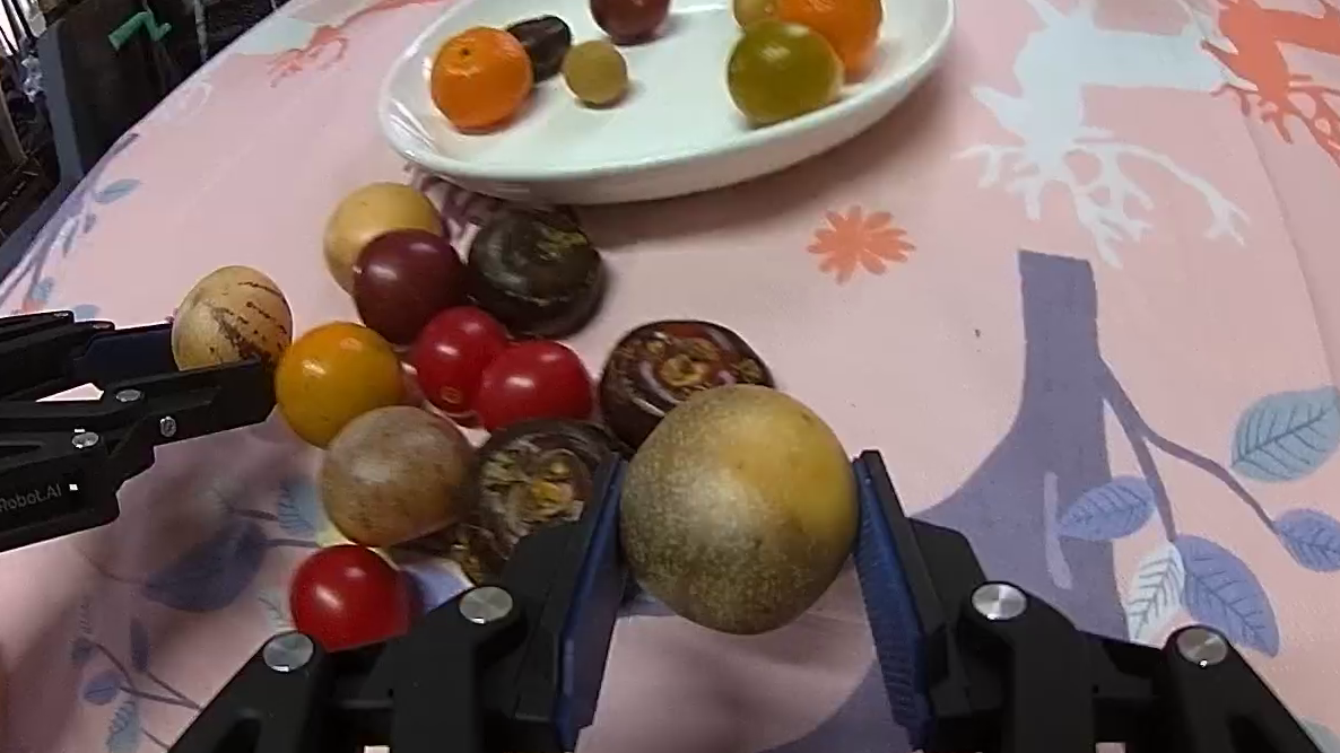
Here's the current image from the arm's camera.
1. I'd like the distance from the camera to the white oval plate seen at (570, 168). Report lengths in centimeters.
Around 19.9 cm.
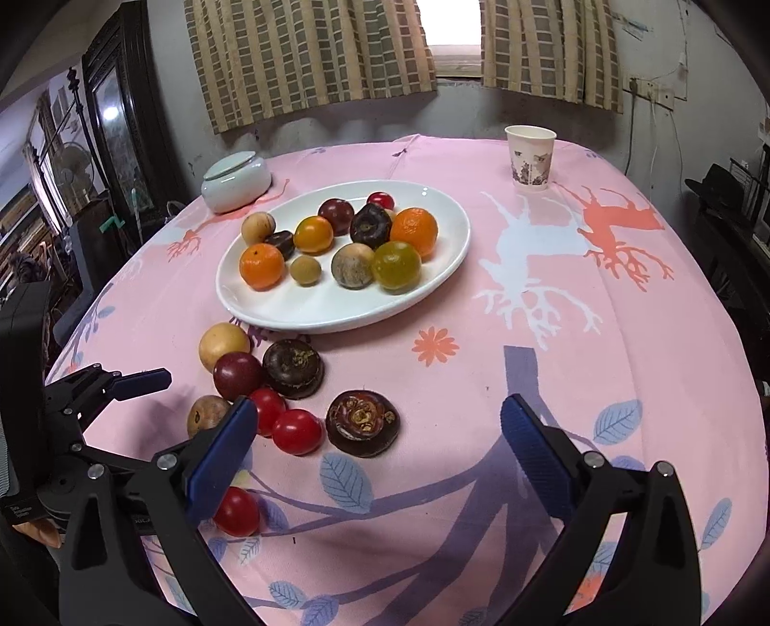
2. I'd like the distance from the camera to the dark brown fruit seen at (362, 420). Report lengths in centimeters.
Around 16.1 cm.
